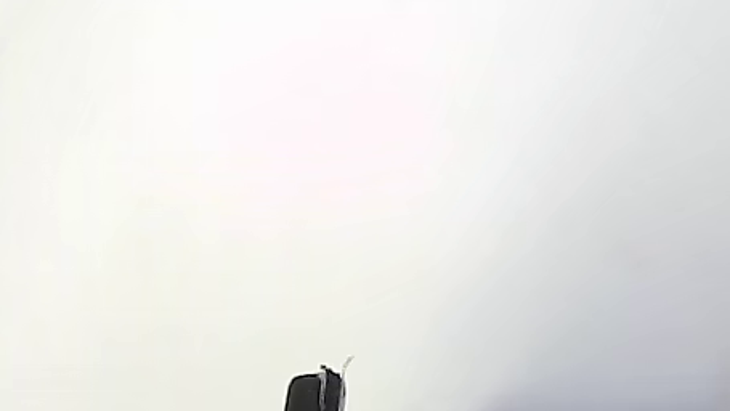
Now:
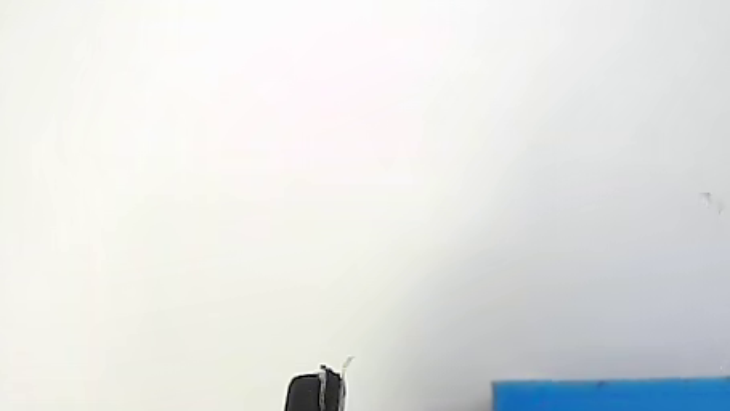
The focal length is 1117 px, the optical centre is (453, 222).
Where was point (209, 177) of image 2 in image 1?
[208, 232]
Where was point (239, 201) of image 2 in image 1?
[234, 253]
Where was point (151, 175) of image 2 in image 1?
[160, 228]
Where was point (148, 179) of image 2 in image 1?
[157, 231]
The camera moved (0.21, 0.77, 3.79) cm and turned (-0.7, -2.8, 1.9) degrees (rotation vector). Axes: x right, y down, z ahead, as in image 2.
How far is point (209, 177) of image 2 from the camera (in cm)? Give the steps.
Match in image 1: (208, 232)
Lens distortion: small
Without the rotation = (208, 232) rotated by (0.7, 2.8, -1.9) degrees = (265, 225)
Parallax in x = 265 − 209 = 56 px
Pixels from centre = 265 − 453 = -188 px
Depth = (focal length × move right − pixels from centre × move ahead) / parallax = (1117 × 0.21 − (-188) × 3.79) / 56 = (234.57 − (-712.52)) / 56 = 947.09 / 56 = 16.9 cm
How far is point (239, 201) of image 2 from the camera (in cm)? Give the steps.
Match in image 1: (234, 253)
Lens distortion: small
Without the rotation = (234, 253) rotated by (0.7, 2.8, -1.9) degrees = (291, 245)
Parallax in x = 291 − 239 = 52 px
Pixels from centre = 291 − 453 = -162 px
Depth = (focal length × move right − pixels from centre × move ahead) / parallax = (1117 × 0.21 − (-162) × 3.79) / 52 = (234.57 − (-613.98)) / 52 = 848.55 / 52 = 16.3 cm
